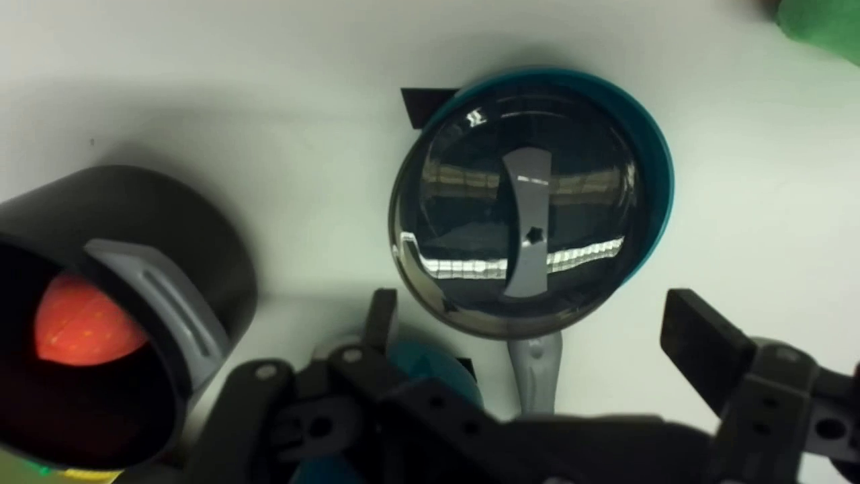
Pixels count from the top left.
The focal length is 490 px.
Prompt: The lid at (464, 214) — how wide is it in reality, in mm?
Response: roughly 117 mm

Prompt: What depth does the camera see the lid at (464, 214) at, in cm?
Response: roughly 21.1 cm

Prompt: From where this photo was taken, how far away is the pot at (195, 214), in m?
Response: roughly 0.216 m

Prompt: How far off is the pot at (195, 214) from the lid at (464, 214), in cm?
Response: roughly 11.8 cm

